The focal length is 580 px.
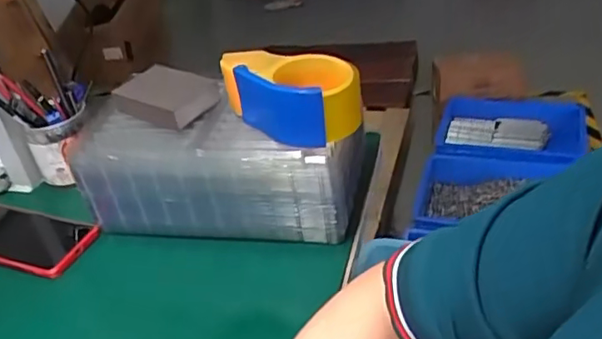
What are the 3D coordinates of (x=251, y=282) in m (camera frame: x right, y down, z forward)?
(-0.049, 0.111, 0.563)

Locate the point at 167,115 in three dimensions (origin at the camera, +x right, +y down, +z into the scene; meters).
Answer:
(-0.132, -0.053, 0.568)

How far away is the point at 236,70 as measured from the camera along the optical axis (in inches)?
20.93

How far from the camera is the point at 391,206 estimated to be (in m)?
1.730

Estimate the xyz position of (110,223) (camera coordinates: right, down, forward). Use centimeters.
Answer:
(-20.3, 5.8, 60.9)

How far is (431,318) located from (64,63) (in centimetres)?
219.1

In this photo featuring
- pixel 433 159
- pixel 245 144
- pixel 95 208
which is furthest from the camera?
pixel 433 159

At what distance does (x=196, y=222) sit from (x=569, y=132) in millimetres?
1327

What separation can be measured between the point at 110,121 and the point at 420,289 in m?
0.419

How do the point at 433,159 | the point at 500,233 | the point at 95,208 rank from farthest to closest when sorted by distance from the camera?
the point at 433,159, the point at 95,208, the point at 500,233

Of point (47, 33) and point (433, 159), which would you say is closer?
point (433, 159)

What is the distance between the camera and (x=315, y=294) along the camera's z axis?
0.551m

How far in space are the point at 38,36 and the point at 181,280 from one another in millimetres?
1834

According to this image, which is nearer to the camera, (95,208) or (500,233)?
(500,233)

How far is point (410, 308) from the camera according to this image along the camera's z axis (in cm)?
33.2

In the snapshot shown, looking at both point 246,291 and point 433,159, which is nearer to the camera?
point 246,291

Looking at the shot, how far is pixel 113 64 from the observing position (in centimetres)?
242.4

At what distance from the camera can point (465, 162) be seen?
5.070ft

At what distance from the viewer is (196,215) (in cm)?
56.9

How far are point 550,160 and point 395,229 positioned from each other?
0.467m

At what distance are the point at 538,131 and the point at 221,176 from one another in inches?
53.03

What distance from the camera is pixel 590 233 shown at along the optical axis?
0.824 feet

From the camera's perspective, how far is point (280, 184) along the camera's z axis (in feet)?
1.745
